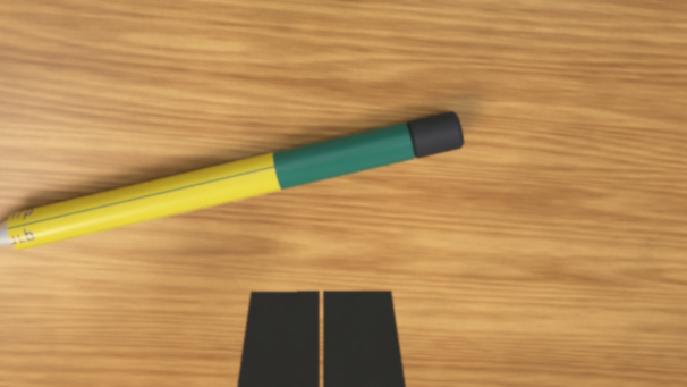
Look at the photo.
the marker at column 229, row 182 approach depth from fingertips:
5.6 centimetres
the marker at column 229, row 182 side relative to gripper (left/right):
left
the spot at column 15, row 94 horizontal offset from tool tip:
left: 8.5 centimetres
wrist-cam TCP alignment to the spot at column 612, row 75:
right: 8.5 centimetres, up: 2.2 centimetres
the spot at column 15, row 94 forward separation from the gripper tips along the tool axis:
6.4 centimetres
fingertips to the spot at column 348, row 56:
7.5 centimetres
